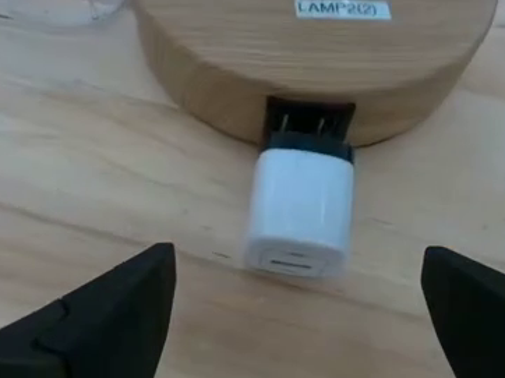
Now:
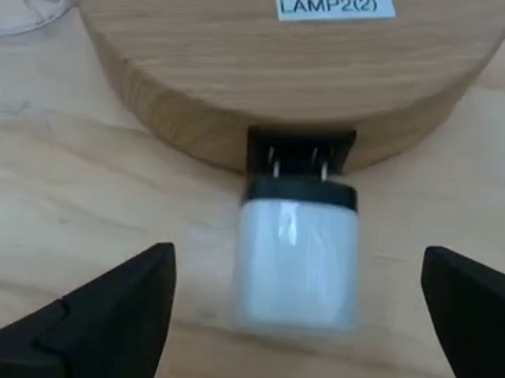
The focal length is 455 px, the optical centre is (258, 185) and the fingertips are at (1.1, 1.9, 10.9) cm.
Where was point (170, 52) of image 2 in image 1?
[207, 34]
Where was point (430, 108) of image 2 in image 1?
[420, 93]
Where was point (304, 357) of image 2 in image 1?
[306, 294]
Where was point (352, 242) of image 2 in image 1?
[349, 188]
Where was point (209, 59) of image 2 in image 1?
[238, 42]
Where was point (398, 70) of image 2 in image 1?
[393, 58]
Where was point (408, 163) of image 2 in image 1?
[401, 146]
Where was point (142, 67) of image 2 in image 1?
[184, 44]
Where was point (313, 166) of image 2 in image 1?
[319, 132]
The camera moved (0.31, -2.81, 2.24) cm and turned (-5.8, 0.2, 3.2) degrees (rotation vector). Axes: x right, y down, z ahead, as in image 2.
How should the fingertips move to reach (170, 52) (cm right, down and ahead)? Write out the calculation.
In image 1: (207, 34)
Lens distortion: small
Corrected for the turn = (207, 34) rotated by (5.8, -0.2, -3.2) degrees = (193, -16)
Shift in y = -16 - 52 = -68 px
Pixels from centre = -16 - 185 = -201 px
Depth = (focal length · move down - pixels from centre · move ahead) / shift = (455 · (-2.81) - (-201) · 2.24) / (-68) = (-1278.55 - (-450.24)) / (-68) = -828.31 / (-68) = 12.2 cm
Right of the camera = (x - centre x) · depth / focal length = (170 - 258) · 12.2 / 455 = -2.4 cm
Down from the camera = (y - centre y) · depth / focal length = (52 - 185) · 12.2 / 455 = -3.6 cm
From the fingertips = (right, down, depth) - fingertips = (-2.4, -3.6, 12.2) - (1.1, 1.9, 10.9) = (-3.5, -5.5, 1.3) cm
Between the fingers? no
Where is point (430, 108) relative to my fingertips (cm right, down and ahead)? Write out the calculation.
In image 1: (420, 93)
Lens distortion: small
Corrected for the turn = (420, 93) rotated by (5.8, -0.2, -3.2) degrees = (416, 35)
Shift in y = 35 - 108 = -73 px
Pixels from centre = 35 - 185 = -150 px
Depth = (focal length · move down - pixels from centre · move ahead) / shift = (455 · (-2.81) - (-150) · 2.24) / (-73) = (-1278.55 - (-336)) / (-73) = -942.55 / (-73) = 12.9 cm
Right of the camera = (x - centre x) · depth / focal length = (430 - 258) · 12.9 / 455 = 4.9 cm
Down from the camera = (y - centre y) · depth / focal length = (108 - 185) · 12.9 / 455 = -2.2 cm
From the fingertips = (right, down, depth) - fingertips = (4.9, -2.2, 12.9) - (1.1, 1.9, 10.9) = (3.8, -4.1, 2.0) cm
Between the fingers? no
